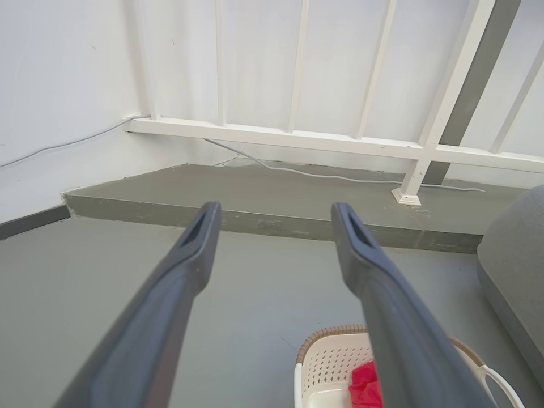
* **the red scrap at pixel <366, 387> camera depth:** 446 mm
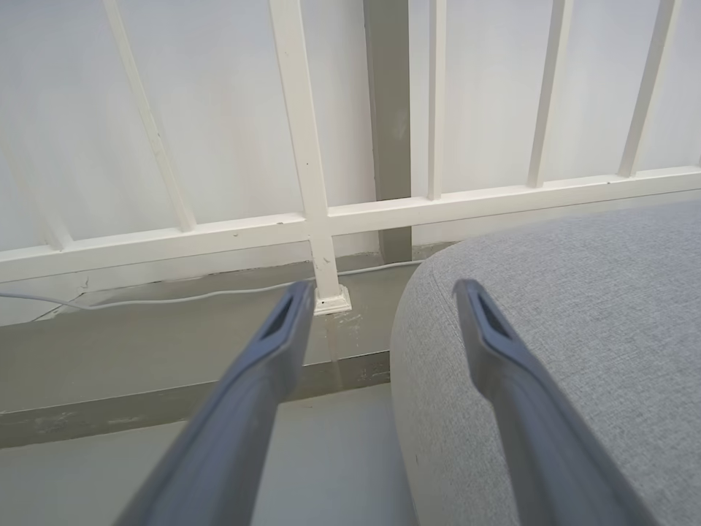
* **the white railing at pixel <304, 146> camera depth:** 534 mm
